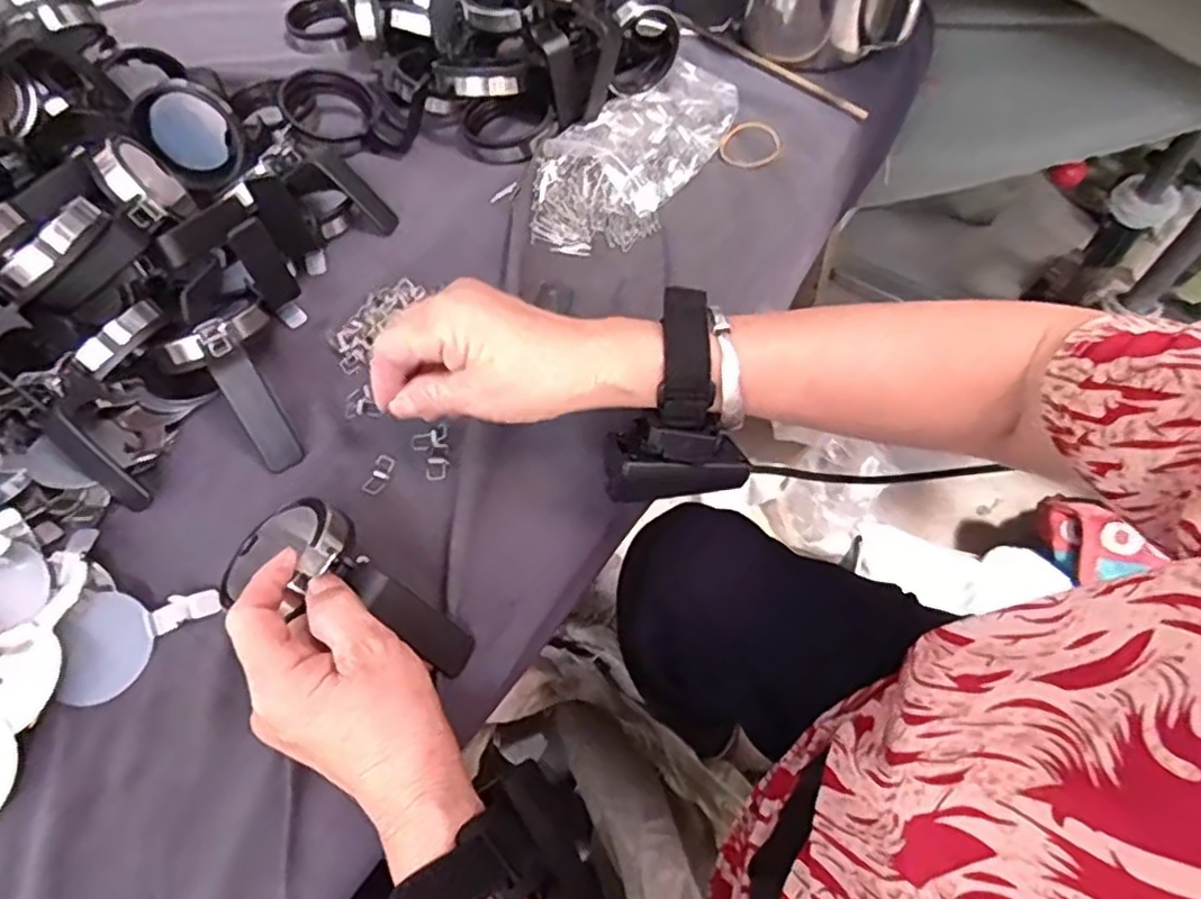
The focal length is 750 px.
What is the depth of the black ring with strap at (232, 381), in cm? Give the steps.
Edges: (177, 337), (301, 461)
Real size ≈ 10.7 cm
Size in pixels = √((301 − 177)² + (461 − 337)²) = 175 px
Distance = focal length × real size ÷ size in pixels = 750 × 10.7 ÷ 175 = 45.9 cm
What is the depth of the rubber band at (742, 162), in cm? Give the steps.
Edges: (717, 149), (782, 149)
Real size ≈ 5.1 cm
Size in pixels = 782 − 717 = 65 px
Distance = focal length × real size ÷ size in pixels = 750 × 5.1 ÷ 65 = 58.8 cm
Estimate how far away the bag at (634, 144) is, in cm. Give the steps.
Edges: (530, 232), (739, 100)
Real size ≈ 18.9 cm
Size in pixels = √((739 − 530)² + (232 − 100)²) = 247 px
Distance = focal length × real size ÷ size in pixels = 750 × 18.9 ÷ 247 = 57.4 cm
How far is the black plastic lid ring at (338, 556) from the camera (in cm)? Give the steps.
Edges: (230, 560), (474, 641)
Real size ≈ 13.0 cm
Size in pixels = √((474 − 230)² + (641 − 560)²) = 257 px
Distance = focal length × real size ÷ size in pixels = 750 × 13.0 ÷ 257 = 37.9 cm
